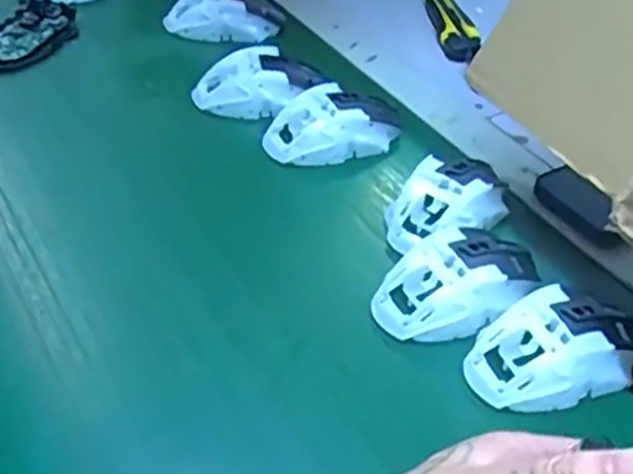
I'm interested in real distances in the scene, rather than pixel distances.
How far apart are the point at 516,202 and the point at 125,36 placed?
41.0 centimetres

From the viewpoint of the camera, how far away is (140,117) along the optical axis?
0.675 m

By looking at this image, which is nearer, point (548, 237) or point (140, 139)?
point (548, 237)

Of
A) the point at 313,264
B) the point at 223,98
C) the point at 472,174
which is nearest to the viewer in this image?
the point at 472,174

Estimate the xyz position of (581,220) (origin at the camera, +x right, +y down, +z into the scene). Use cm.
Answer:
(19.9, -1.2, 55.6)

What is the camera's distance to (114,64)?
709 mm

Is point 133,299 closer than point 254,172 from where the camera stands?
No

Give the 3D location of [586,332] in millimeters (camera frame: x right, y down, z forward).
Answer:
(157, 56, 432)

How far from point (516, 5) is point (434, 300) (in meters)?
0.205

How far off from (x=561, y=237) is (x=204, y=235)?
35.3 cm

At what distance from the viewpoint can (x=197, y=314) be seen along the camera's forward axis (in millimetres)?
775

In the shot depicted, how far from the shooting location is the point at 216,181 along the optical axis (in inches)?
27.86

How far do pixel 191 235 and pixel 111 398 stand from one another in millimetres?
188

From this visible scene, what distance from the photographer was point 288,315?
0.756 metres

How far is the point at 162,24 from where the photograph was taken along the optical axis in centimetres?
73.2

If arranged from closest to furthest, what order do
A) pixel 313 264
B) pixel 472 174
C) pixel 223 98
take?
1. pixel 472 174
2. pixel 223 98
3. pixel 313 264

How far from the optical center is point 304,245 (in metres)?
0.727

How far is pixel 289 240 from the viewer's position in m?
0.739

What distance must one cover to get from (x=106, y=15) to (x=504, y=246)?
0.486 m

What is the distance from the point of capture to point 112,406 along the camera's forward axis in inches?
30.76

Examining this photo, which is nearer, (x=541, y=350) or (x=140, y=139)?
(x=541, y=350)

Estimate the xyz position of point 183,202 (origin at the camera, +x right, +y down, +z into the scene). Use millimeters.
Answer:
(-126, -33, 724)

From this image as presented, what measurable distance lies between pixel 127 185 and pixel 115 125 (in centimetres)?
5.9
